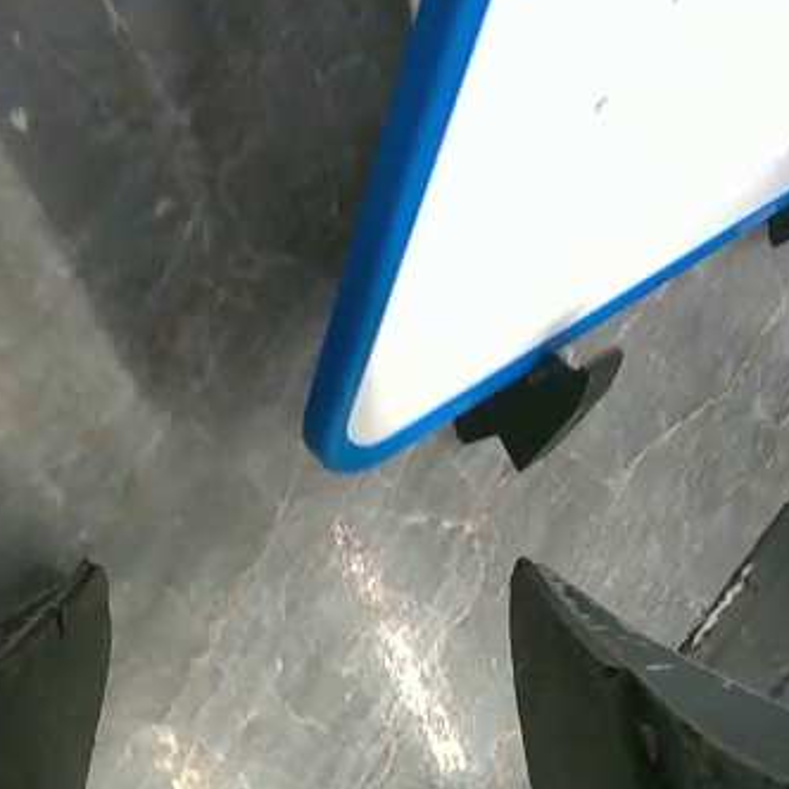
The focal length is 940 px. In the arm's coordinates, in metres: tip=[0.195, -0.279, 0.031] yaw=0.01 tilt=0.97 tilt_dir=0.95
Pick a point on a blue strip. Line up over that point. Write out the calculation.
Blue strip: at (407, 158)
Going straight down, the gripper lands at: (212, 564)
Offset right in the image ≈ -0.015 m, ignoring height (the point only appears right of the landing spot because of the viewpoint)
Offset up in the image ≈ 0.059 m
Image right, in the arm's axes = (cos(yaw), sin(yaw)) = (cos(0.01), sin(0.01)) = (1.000, 0.010)
Image up, in the arm's axes = (-sin(yaw), cos(yaw)) = (-0.010, 1.000)
Move = offset right × image right + offset up × image up = -0.015 × (1.000, 0.010) + 0.059 × (-0.010, 1.000) = (-0.016, 0.059) m
Goal = tip + move = (0.195, -0.279) + (-0.016, 0.059) = (0.179, -0.220) m
Distance to move = √((-0.016)² + 0.059²) = 0.061 m
Lined up before the move (within 0.02 m)? 0.061 ≥ 0.02, so no
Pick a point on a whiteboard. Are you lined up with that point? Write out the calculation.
Whiteboard: at (633, 74)
Going straight down, the gripper lands at: (212, 564)
Offset right in the image ≈ 0.027 m
Offset up in the image ≈ 0.076 m
Image right, in the arm's axes = (cos(yaw), sin(yaw)) = (cos(0.01), sin(0.01)) = (1.000, 0.010)
Image up, in the arm's axes = (-sin(yaw), cos(yaw)) = (-0.010, 1.000)
Move = offset right × image right + offset up × image up = 0.027 × (1.000, 0.010) + 0.076 × (-0.010, 1.000) = (0.026, 0.076) m
Goal = tip + move = (0.195, -0.279) + (0.026, 0.076) = (0.221, -0.203) m
Distance to move = √(0.026² + 0.076²) = 0.080 m
Lined up (within 0.02 m)? 0.080 ≥ 0.02, so no
